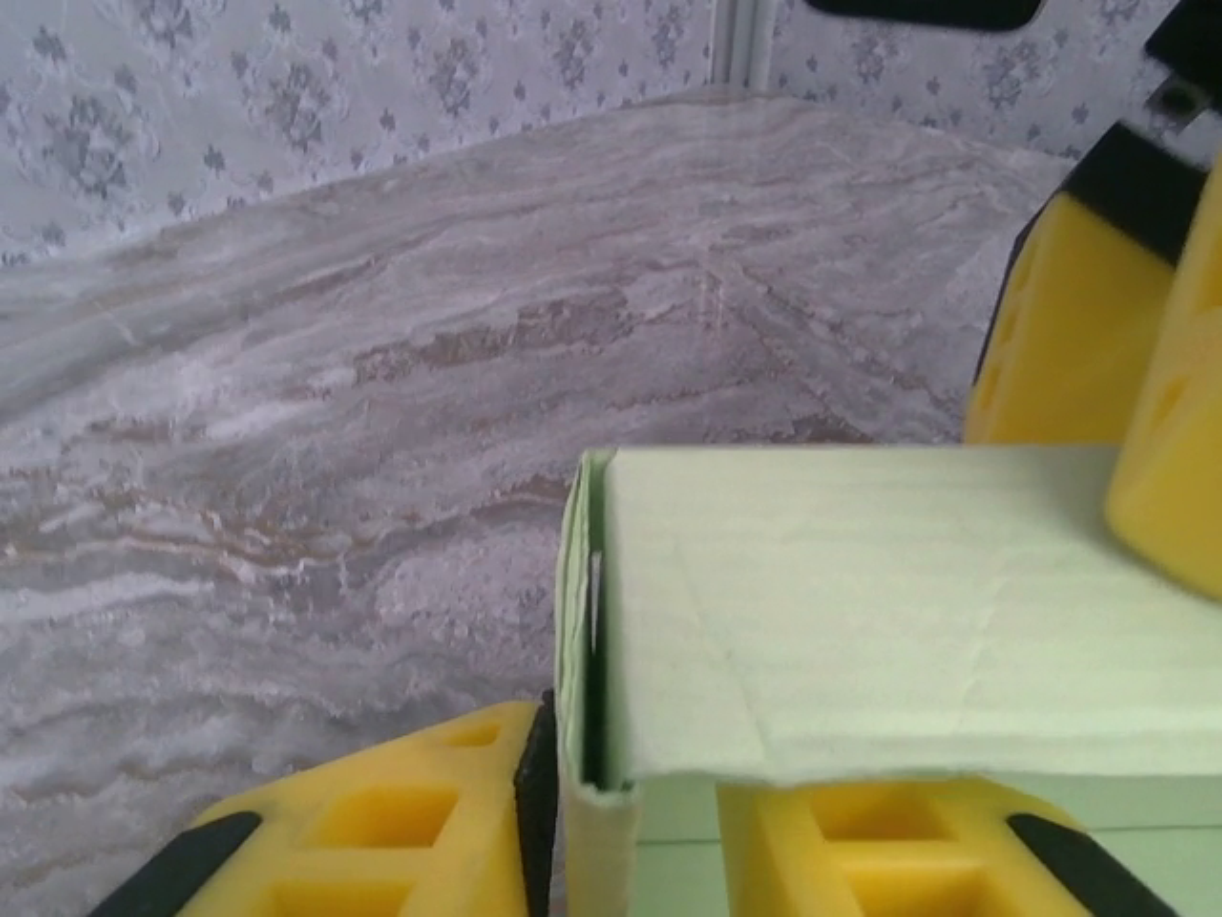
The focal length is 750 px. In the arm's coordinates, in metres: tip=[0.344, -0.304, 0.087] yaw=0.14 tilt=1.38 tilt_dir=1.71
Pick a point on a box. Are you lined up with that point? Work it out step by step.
Box: at (879, 614)
Spot straight below the gripper: (630, 741)
Gap right in the picture: about 0.022 m
Gap up in the picture: about -0.006 m (measured in the arm's xy plane; from this camera angle, the point appears above the landing spot)
Picture right, in the arm's axes = (cos(yaw), sin(yaw)) = (cos(0.14), sin(0.14)) = (0.990, 0.140)
Picture up, in the arm's axes = (-sin(yaw), cos(yaw)) = (-0.140, 0.990)
Move = gap right * picture right + gap up * picture up = 0.022 * (0.990, 0.140) + (-0.006) * (-0.140, 0.990) = (0.023, -0.003) m
Target = tip + move = (0.344, -0.304) + (0.023, -0.003) = (0.367, -0.307) m
Distance to move = sqrt(0.023^2 + (-0.003)^2) = 0.023 m
Lined up (within 0.02 m)? 0.023 >= 0.02, so no
